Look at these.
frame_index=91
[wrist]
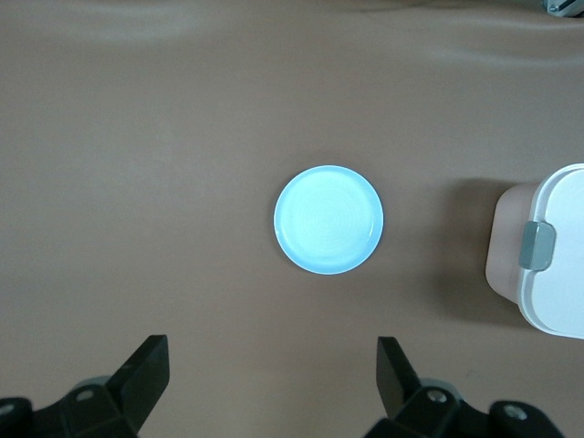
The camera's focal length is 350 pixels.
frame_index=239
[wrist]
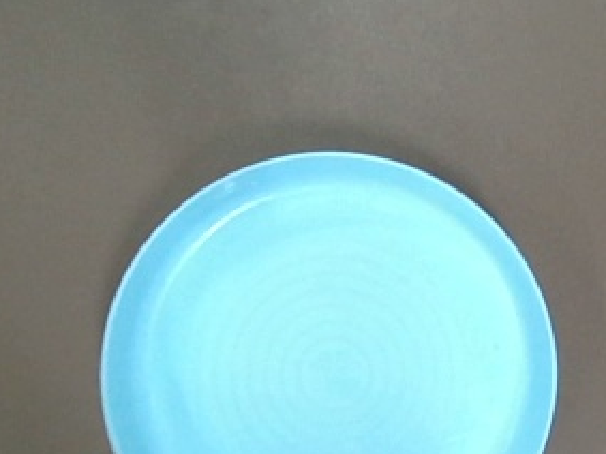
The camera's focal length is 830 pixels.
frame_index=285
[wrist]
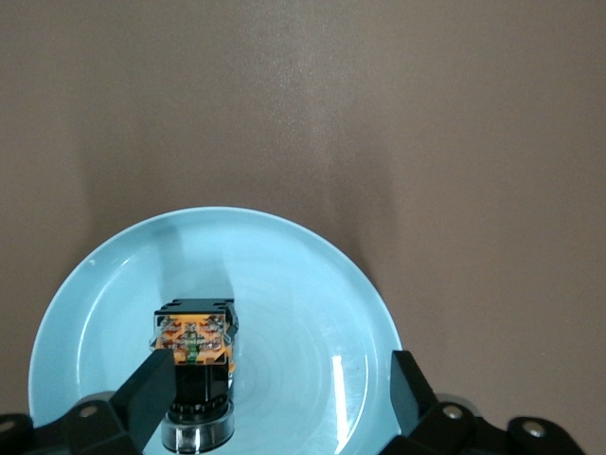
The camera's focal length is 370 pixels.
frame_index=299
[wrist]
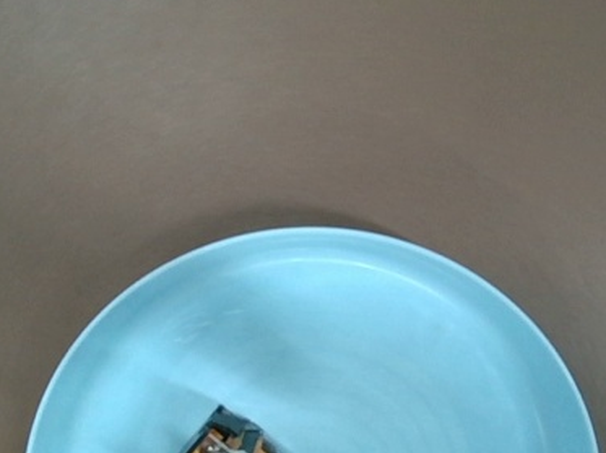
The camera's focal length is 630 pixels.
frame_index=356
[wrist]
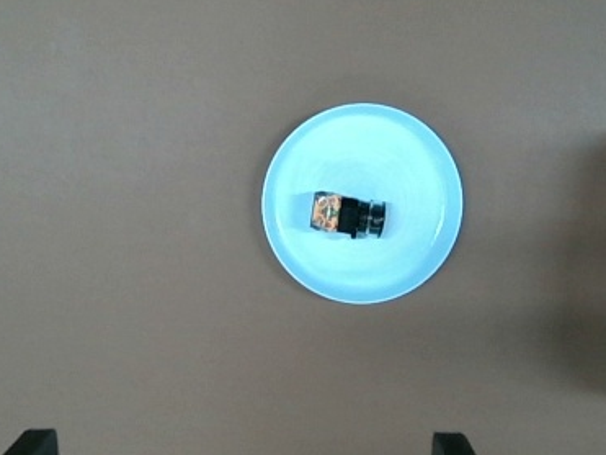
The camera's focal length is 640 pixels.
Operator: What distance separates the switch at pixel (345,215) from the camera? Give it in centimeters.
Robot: roughly 57.7 cm
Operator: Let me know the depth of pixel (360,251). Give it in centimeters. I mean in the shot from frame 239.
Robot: roughly 34.8 cm
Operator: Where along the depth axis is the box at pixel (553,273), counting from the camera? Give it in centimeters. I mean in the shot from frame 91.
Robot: roughly 47.6 cm
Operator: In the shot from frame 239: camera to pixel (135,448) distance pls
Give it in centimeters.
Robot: roughly 34.9 cm
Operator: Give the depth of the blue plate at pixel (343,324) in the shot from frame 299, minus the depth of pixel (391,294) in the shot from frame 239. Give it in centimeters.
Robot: -14.0 cm
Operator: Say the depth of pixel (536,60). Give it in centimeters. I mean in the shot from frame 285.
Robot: roughly 19.3 cm
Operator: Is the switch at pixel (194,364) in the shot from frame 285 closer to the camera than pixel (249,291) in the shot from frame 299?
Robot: yes
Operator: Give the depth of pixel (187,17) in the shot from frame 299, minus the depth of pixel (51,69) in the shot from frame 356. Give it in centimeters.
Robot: -38.3 cm
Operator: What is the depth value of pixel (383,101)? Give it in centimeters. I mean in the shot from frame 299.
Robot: roughly 20.9 cm
